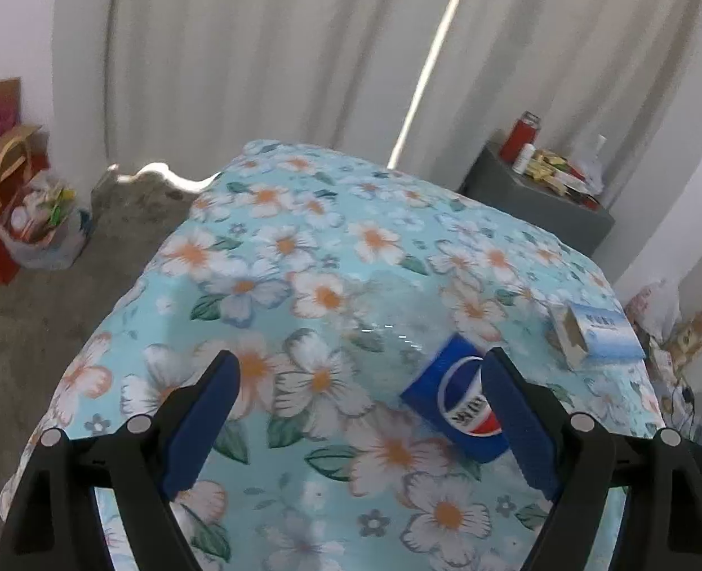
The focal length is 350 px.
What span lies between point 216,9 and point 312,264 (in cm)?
96.9

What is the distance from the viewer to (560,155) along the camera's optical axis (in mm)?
1168

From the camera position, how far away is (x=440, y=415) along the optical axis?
0.667ft

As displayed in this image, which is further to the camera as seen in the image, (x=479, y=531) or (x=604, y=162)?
(x=604, y=162)

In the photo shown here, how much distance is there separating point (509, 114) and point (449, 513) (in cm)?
126.7

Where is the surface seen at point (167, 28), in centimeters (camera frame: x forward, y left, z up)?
(73.9, 58.4, 78.1)

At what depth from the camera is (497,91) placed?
923 mm

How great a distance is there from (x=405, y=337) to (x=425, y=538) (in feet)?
0.539

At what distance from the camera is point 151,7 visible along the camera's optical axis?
26.32 inches

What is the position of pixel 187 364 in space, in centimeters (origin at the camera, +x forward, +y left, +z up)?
(21.4, 11.1, -5.5)

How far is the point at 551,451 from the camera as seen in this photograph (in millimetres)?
64

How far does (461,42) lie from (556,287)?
0.832 m

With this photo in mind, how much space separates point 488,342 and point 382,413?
0.448 feet

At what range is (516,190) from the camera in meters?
0.926

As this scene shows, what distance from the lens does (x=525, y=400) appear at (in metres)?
0.081

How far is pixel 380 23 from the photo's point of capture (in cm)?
79.3

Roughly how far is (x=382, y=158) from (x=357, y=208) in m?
0.783

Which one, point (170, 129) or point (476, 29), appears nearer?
point (476, 29)

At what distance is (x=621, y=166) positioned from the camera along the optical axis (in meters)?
1.126

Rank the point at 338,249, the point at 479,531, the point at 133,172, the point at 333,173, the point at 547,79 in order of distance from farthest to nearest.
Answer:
the point at 133,172 → the point at 547,79 → the point at 333,173 → the point at 338,249 → the point at 479,531

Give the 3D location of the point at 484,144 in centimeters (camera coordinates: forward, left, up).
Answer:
(105.5, -45.7, 48.0)

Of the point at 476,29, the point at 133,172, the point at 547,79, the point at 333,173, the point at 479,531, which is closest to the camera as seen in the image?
the point at 479,531

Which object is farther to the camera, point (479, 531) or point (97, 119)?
point (97, 119)
